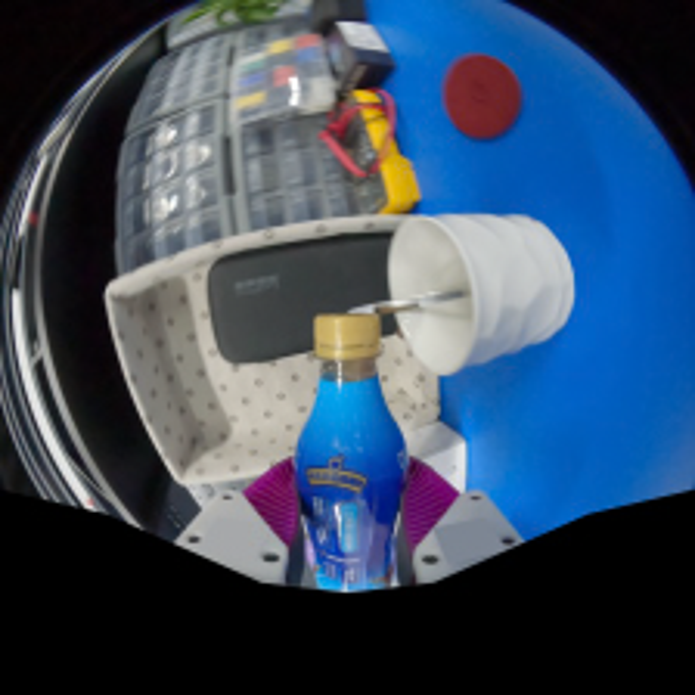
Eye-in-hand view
How far is the dark keyboard-like panel at (193, 150) beyond the blue plastic bottle at (349, 451) as seen from the camera in centimeters? Answer in a sentence.
The dark keyboard-like panel at (193, 150) is 15.1 centimeters farther back.
How far away from the viewer does the white paper cup at (488, 286) sit in centimeters? Answer in a sentence.
It's roughly 9.6 centimeters from the lens.
How far is the surface at (432, 349) from where the picture was taken in centimeters? Tell me briefly.
About 15.2 centimeters.
